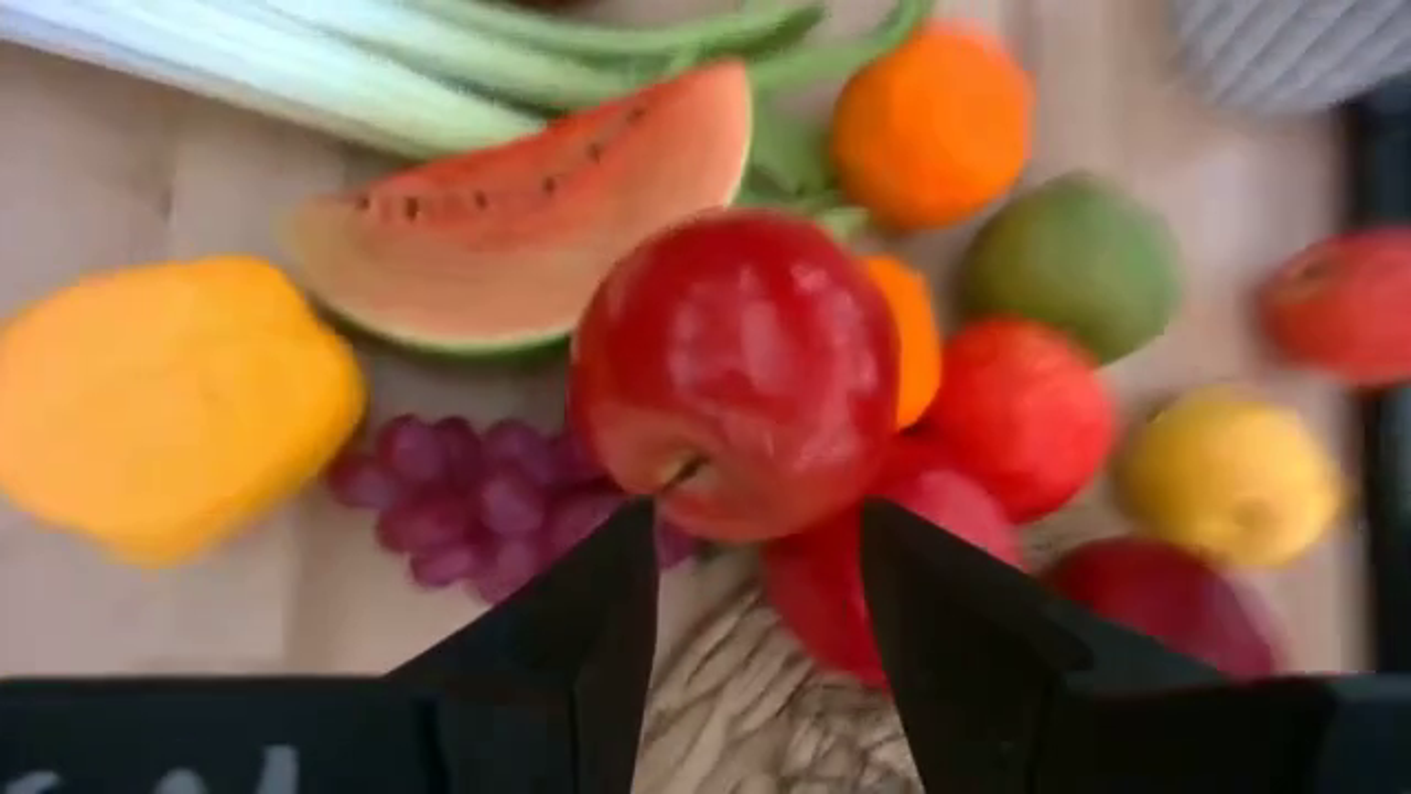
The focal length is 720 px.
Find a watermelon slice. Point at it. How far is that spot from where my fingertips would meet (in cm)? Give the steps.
Where the fingertips would meet: pixel (771, 523), depth ~ 10.9 cm
Watermelon slice: pixel (457, 256), depth ~ 20.1 cm
Forward = object depth - fingertip depth = 20.1 - 10.9 = 9.2 cm
Right of the fingertips ~ -7.9 cm
Down from the fingertips ~ -5.9 cm
Total distance = sqrt(forward**2 + right**2 + down**2) = sqrt(9.2**2 + (-7.9)**2 + (-5.9)**2) = 13.5 cm
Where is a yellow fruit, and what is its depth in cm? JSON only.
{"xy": [1226, 473], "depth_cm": 29.2}
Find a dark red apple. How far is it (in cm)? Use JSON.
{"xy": [1138, 581], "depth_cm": 25.6}
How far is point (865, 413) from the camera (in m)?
0.16
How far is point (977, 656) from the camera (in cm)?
7.2
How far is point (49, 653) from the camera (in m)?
0.19
